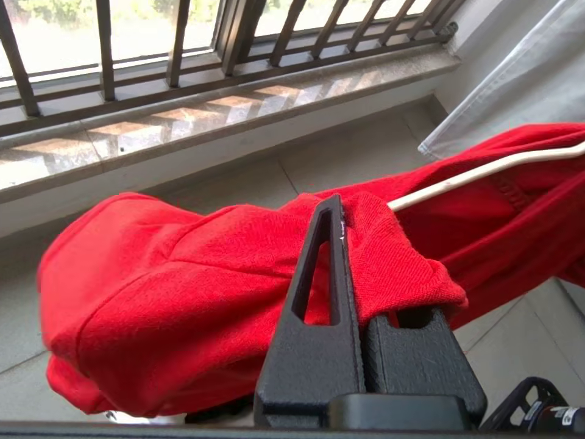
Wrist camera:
The point at (x=336, y=85) sits 41 in from the camera.
The point at (x=553, y=73) sits 27 in from the camera.
The point at (x=487, y=30) sits 48 in from the camera.
The point at (x=206, y=67) sits 34 in from the camera.
The point at (x=74, y=172) sits 28 in from the camera.
